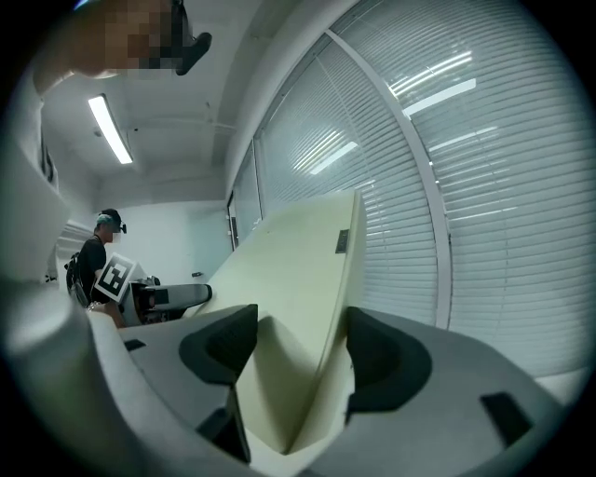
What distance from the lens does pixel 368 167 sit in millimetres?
431

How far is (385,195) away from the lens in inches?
15.72

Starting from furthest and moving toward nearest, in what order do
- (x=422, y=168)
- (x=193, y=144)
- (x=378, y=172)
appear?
(x=193, y=144), (x=378, y=172), (x=422, y=168)

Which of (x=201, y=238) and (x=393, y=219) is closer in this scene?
(x=393, y=219)

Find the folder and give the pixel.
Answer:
(298,279)

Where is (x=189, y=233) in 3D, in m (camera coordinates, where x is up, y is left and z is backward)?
(0.073, 2.225, -2.415)

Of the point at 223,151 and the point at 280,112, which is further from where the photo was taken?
the point at 223,151

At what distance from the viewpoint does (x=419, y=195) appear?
0.315 metres

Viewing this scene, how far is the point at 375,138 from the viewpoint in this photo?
38.7 cm

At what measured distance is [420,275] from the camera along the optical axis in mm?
325

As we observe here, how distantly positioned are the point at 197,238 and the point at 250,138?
221.6cm

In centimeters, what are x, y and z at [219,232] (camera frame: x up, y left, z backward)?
(9.6, 170.1, -273.5)

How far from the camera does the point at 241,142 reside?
1.587 meters

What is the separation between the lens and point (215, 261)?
258.5cm

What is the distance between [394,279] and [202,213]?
3.307 m

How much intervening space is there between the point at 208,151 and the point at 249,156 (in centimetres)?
177.5

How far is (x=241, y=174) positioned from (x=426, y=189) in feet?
6.233

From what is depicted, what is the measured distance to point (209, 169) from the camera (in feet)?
9.261
